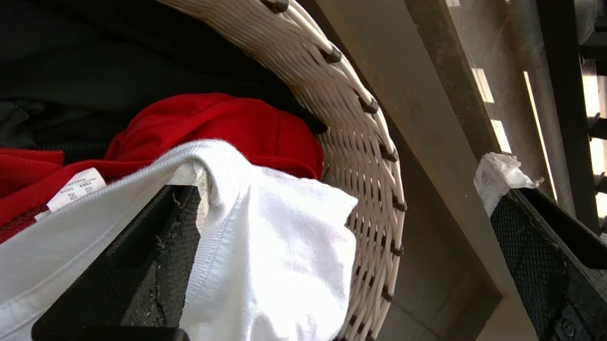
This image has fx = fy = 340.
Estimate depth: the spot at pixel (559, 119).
Approximately 0.418 metres

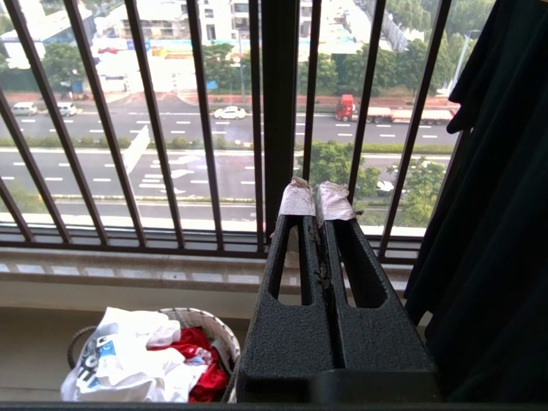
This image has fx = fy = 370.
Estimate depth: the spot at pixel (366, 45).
Approximately 0.783 metres

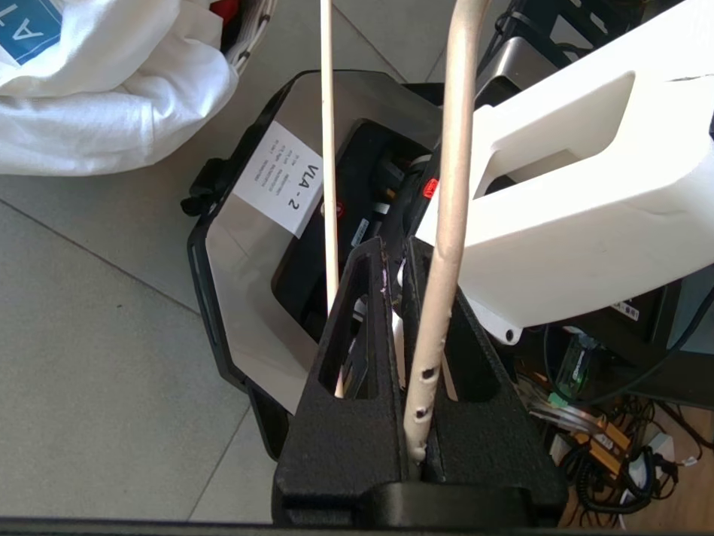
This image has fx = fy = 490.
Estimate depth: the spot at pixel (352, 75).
Approximately 0.624 metres

